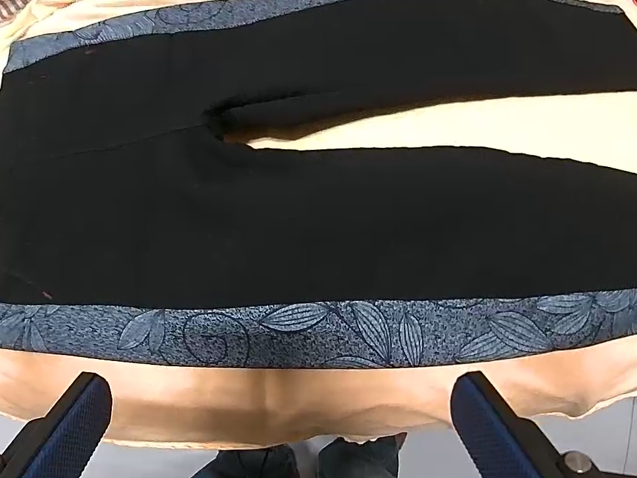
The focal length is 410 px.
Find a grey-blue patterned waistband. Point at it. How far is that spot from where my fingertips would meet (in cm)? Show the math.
Where the fingertips would meet: at (282, 370), depth ≈ 12.9 cm
Grey-blue patterned waistband: at (320, 335), depth ≈ 27.6 cm
Ahead = object depth − fingertip depth = 27.6 − 12.9 = 14.7 cm
Right of the fingertips ≈ 2.8 cm
Down from the fingertips ≈ 1.7 cm
Distance = √(ahead² + right² + down²) = √(14.7² + 2.8² + 1.7²) = 15.1 cm
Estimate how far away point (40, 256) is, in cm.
32.2
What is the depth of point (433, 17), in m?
0.299
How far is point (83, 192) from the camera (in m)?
0.322
